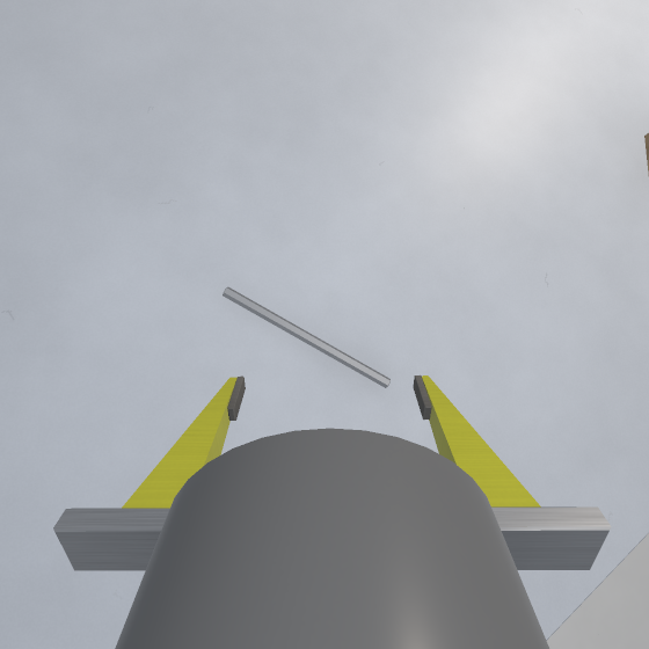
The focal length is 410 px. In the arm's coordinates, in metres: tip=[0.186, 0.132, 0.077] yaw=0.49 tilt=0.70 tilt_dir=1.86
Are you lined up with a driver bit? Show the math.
Driver bit: at (306, 337)
Where the gripper would land if it went straight down: (319, 384)
Error right in the image ~ -0.007 m
Error up in the image ~ 0.019 m
Image right, in the arm's axes = (cos(yaw), sin(yaw)) = (cos(0.49), sin(0.49)) = (0.882, 0.471)
Image up, in the arm's axes = (-sin(yaw), cos(yaw)) = (-0.471, 0.882)
Move = error right * image right + error up * image up = -0.007 * (0.882, 0.471) + 0.019 * (-0.471, 0.882) = (-0.015, 0.013) m
New position = tip + move = (0.186, 0.132) + (-0.015, 0.013) = (0.171, 0.145) m
Length of the move = sqrt((-0.015)**2 + 0.013**2) = 0.01985 m
Lined up (within 0.02 m)? 0.01985 < 0.02, so yes
